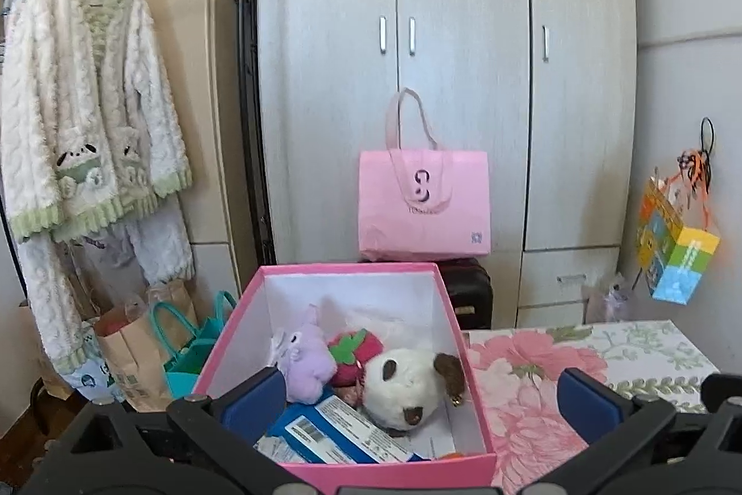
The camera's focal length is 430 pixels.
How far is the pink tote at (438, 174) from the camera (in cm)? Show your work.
True size ≈ 31.0 cm
Edge pixels: (359, 174), (488, 174)
Apparent size = 488 - 359 = 129 px
Distance = focal length * true size / apparent size = 430 * 31.0 / 129 = 103.3 cm
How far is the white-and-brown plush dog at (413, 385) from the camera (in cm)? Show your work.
True size ≈ 6.8 cm
Edge pixels: (413, 350), (413, 427)
Apparent size = 427 - 350 = 77 px
Distance = focal length * true size / apparent size = 430 * 6.8 / 77 = 38.0 cm
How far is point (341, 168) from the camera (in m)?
1.059
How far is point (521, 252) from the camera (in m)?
1.220
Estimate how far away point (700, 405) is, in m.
0.391
